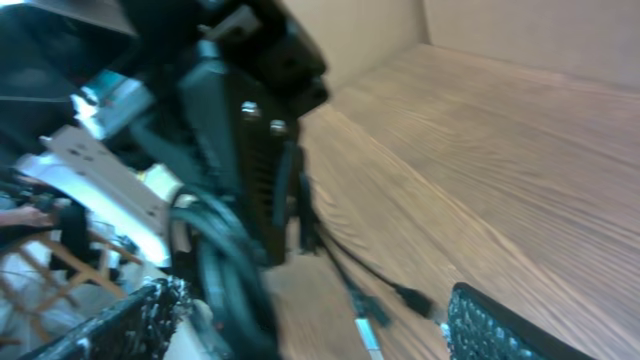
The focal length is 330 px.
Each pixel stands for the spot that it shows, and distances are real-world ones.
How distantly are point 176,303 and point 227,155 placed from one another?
0.053m

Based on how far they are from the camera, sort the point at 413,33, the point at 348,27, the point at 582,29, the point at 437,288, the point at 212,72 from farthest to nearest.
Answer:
the point at 413,33, the point at 348,27, the point at 582,29, the point at 437,288, the point at 212,72

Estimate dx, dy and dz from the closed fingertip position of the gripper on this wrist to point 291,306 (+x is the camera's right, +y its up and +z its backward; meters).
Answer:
(-0.039, -0.162, -0.403)

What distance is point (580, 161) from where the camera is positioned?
0.493m

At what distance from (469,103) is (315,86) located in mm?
660

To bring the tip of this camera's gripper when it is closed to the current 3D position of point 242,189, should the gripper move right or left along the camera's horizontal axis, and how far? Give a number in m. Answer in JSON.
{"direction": "left", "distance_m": 0.027}

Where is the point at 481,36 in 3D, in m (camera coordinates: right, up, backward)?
(0.417, 0.360, -0.817)

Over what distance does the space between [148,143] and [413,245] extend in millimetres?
439

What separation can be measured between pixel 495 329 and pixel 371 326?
1.286 feet

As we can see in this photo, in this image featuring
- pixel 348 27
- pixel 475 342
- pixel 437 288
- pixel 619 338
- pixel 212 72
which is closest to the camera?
pixel 475 342

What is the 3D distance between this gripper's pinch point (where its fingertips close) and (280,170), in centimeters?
6.3

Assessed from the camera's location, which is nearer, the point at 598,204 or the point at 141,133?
the point at 141,133

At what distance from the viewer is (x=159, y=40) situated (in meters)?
0.121

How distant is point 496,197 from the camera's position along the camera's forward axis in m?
0.503

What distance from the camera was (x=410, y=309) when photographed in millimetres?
425

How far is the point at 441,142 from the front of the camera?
0.649 metres

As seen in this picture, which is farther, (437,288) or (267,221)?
(437,288)

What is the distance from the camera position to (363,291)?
471 mm

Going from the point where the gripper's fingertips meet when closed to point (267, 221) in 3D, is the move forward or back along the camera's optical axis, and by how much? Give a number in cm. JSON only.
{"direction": "forward", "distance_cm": 3.0}

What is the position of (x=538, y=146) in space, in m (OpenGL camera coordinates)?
(0.376, 0.054, -0.547)

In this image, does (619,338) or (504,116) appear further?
(504,116)

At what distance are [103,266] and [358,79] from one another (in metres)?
1.452

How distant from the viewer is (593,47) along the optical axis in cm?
58.8

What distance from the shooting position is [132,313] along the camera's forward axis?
7.2 centimetres

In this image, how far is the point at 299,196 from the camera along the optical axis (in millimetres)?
148

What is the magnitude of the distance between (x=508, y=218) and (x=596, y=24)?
40.3cm

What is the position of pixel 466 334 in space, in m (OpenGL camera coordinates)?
(0.039, -0.041, -0.084)
